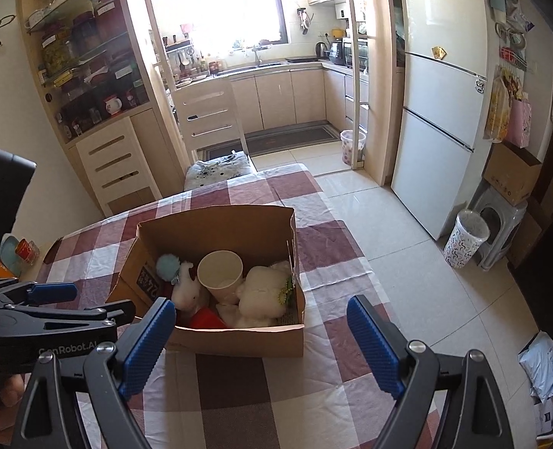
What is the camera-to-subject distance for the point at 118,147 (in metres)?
0.963

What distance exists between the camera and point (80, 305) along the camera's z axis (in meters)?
0.386

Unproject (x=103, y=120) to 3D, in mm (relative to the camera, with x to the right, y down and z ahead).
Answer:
(-936, -586, 949)

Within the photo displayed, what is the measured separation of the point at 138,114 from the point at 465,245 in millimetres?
1849

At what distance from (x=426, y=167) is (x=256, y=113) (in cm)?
182.4

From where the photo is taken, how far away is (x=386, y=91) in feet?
4.014

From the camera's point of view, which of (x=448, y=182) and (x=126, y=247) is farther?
(x=448, y=182)

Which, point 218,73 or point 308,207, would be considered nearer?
point 308,207

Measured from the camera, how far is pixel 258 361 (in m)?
0.306

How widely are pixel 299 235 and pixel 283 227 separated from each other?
0.167 metres

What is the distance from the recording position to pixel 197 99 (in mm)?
1166

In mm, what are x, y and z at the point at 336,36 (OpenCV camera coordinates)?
(783, -2328, 2168)

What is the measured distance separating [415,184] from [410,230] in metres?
0.298

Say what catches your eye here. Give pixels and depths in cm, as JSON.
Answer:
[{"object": "patterned bin", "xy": [465, 240], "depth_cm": 96.7}, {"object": "open cardboard box", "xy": [240, 338], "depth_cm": 22.6}, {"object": "red block", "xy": [205, 318], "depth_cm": 29.5}, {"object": "cream paper cup", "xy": [220, 274], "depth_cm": 35.2}, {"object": "cushioned chair", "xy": [217, 168], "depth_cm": 128.7}, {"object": "teal pom-pom", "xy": [168, 265], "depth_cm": 31.4}]

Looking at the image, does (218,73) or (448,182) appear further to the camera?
(218,73)

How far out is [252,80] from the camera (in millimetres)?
2084

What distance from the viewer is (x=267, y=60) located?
234.6cm

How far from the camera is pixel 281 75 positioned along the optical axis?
210.3cm
